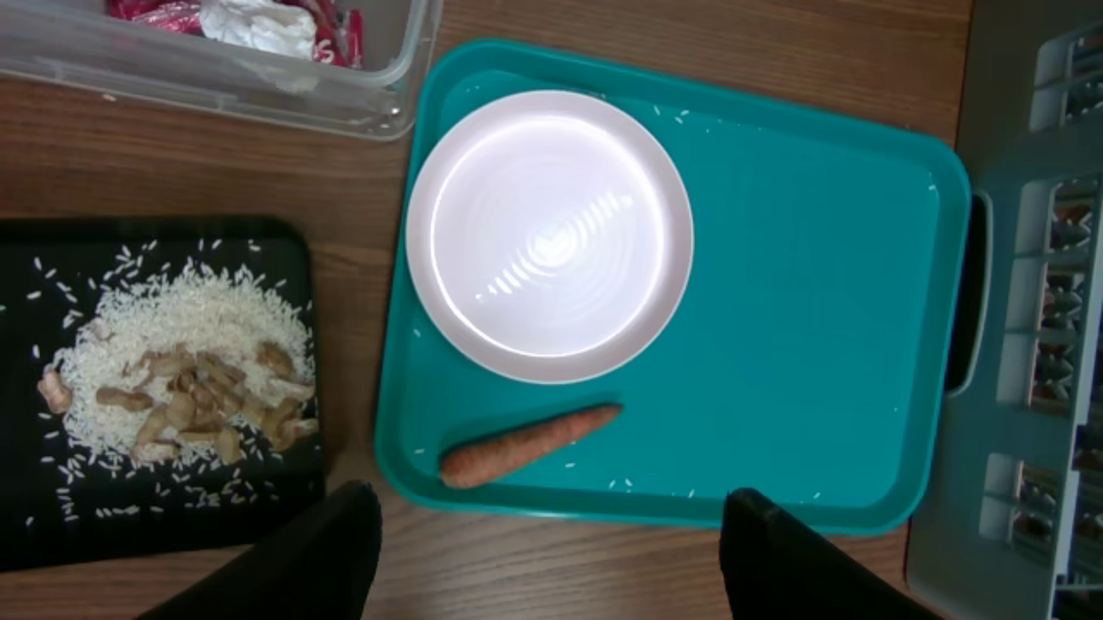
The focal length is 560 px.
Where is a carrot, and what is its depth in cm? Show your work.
Position in the image: (479, 462)
Opposite edges: (442, 475), (614, 418)
Size in the image = √((614 - 442)² + (475 - 418)²) = 181 px
True size ≈ 11.9 cm
Distance = focal length · true size / size in the image = 560 · 11.9 / 181 = 36.8 cm
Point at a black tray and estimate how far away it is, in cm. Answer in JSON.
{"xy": [74, 247], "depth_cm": 32.2}
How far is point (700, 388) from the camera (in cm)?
40.5
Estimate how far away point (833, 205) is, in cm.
41.7
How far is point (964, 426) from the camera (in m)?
0.415
